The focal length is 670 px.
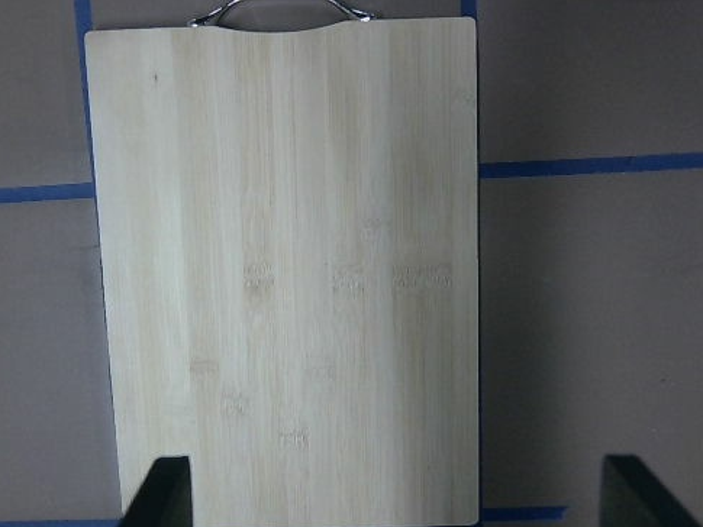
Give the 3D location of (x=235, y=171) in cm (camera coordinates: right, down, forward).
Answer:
(-7.3, -5.8, 42.0)

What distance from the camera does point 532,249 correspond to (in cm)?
43.9

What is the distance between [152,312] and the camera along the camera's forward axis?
437 mm

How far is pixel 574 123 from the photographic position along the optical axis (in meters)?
0.424

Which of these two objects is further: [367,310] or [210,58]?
[367,310]

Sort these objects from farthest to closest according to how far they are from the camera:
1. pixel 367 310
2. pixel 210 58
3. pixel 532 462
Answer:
pixel 532 462 → pixel 367 310 → pixel 210 58

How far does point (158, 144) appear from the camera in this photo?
418mm

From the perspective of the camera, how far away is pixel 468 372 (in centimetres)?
44.4

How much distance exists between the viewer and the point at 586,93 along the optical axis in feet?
1.380

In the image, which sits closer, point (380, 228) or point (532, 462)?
point (380, 228)

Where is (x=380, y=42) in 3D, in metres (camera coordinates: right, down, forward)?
(0.018, -0.135, 0.405)

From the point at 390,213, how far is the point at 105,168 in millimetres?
183

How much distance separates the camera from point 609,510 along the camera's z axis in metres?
0.145

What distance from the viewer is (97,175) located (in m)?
0.423

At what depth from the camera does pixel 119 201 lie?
42.5cm

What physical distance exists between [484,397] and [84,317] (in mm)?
273

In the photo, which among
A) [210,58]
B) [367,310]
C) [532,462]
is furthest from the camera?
[532,462]

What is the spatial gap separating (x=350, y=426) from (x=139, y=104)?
247 mm

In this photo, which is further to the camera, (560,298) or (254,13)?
(560,298)

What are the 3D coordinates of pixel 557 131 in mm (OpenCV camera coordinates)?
(130, -84, 425)

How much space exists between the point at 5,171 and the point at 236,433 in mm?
230

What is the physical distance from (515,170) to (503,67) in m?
0.065

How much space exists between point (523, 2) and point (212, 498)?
14.98 inches
